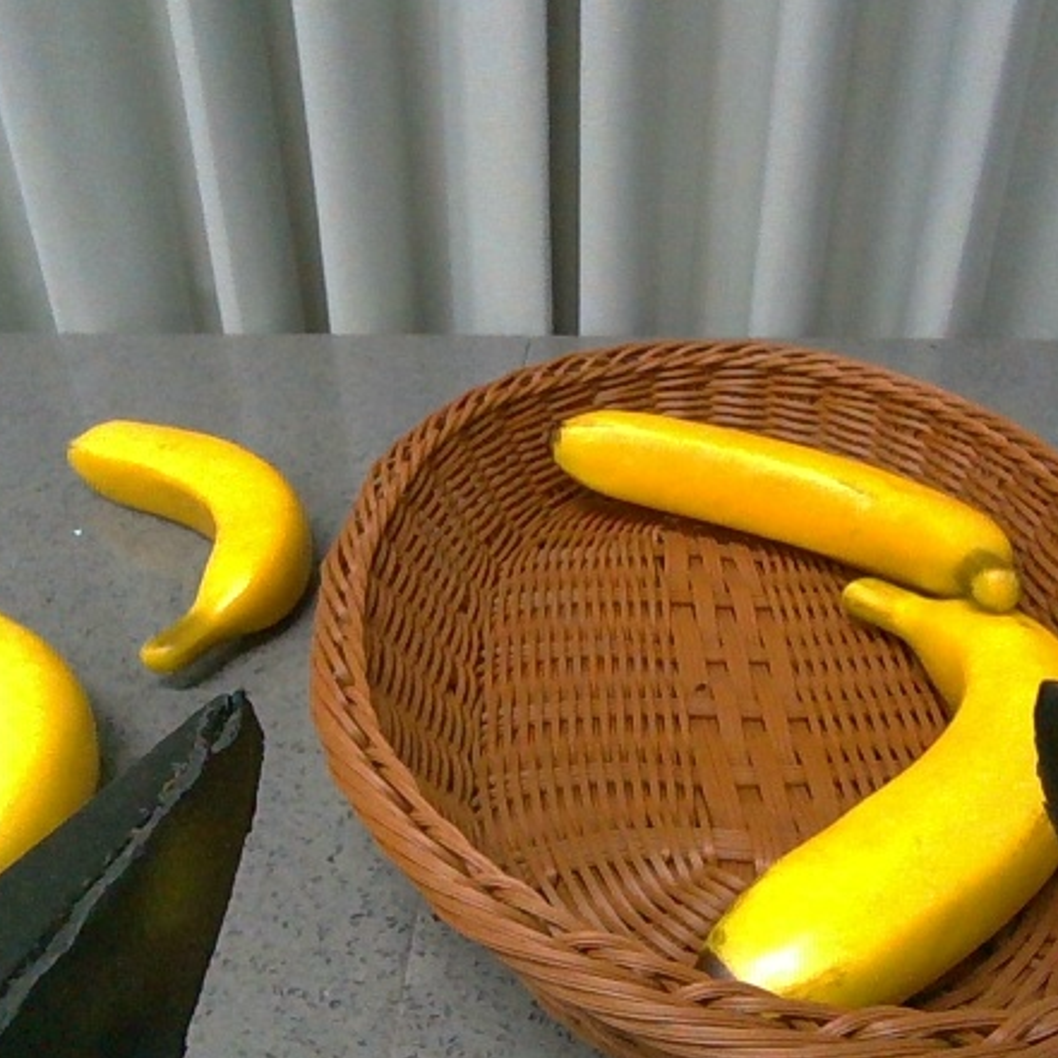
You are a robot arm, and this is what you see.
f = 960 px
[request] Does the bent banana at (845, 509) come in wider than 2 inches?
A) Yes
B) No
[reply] B
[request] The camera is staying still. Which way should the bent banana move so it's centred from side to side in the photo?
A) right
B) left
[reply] B
